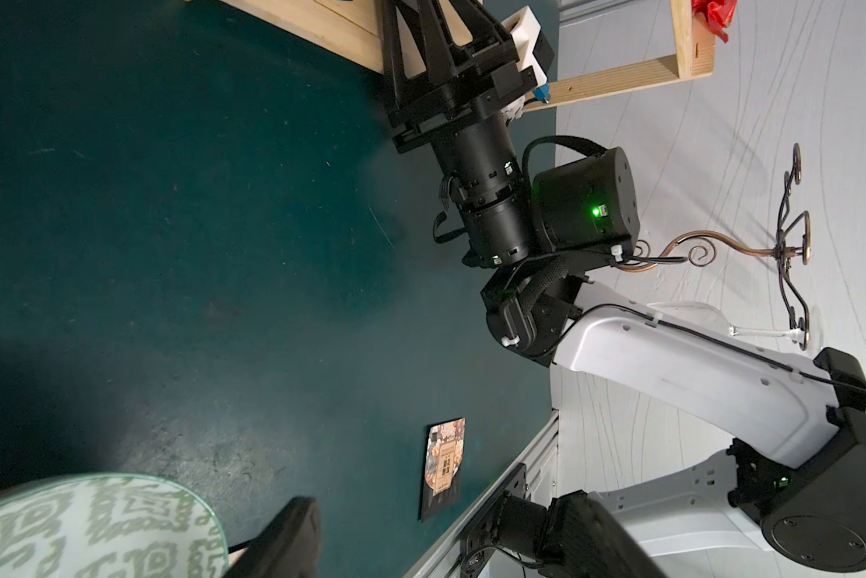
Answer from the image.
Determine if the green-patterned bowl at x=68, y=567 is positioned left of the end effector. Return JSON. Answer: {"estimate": true}
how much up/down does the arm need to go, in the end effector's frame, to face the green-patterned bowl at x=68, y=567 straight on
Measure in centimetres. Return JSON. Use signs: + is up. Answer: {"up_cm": -7.8}
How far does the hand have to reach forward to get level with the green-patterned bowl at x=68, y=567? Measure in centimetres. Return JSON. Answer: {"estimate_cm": 3.5}
